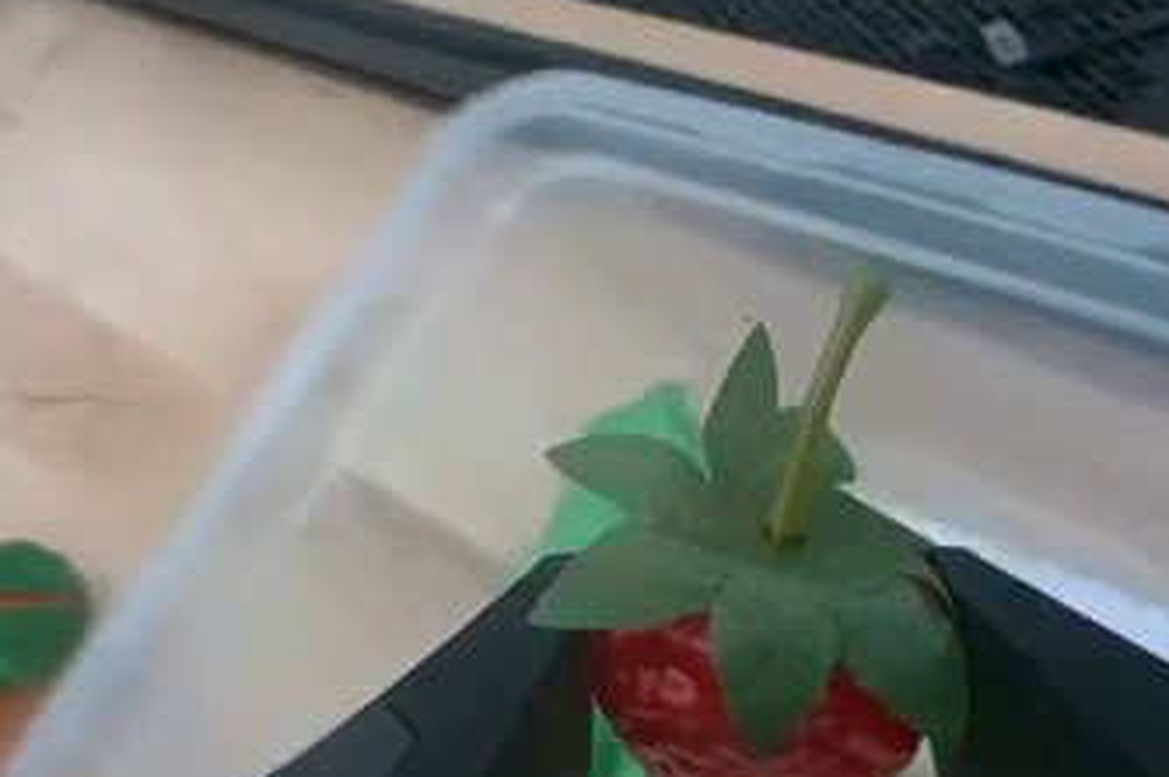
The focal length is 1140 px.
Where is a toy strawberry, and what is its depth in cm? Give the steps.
Position in the image: (757, 603)
Edge pixels: (704, 445), (899, 768)
Apparent size = √((899 − 704)² + (768 − 445)²) = 377 px
True size ≈ 3.3 cm
Depth = focal length × true size ÷ apparent size = 1140 × 3.3 ÷ 377 = 10.0 cm
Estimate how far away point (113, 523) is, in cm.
29.1
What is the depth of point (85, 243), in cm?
34.6
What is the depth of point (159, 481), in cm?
29.1
